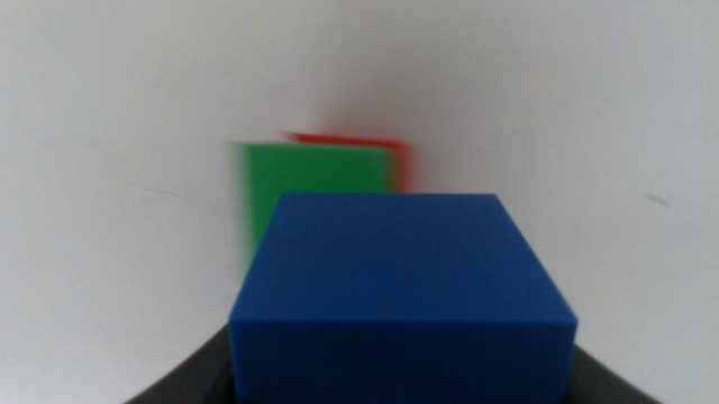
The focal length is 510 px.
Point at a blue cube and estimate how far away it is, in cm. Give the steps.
Position in the image: (400, 309)
Edge pixels: (237, 298), (563, 298)
Apparent span = 563 - 237 = 326 px
Actual span ≈ 5.3 cm
Distance = focal length · actual span / apparent span = 510 · 5.3 / 326 = 8.3 cm
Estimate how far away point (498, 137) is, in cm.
25.1
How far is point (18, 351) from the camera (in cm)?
29.4
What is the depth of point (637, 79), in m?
0.24
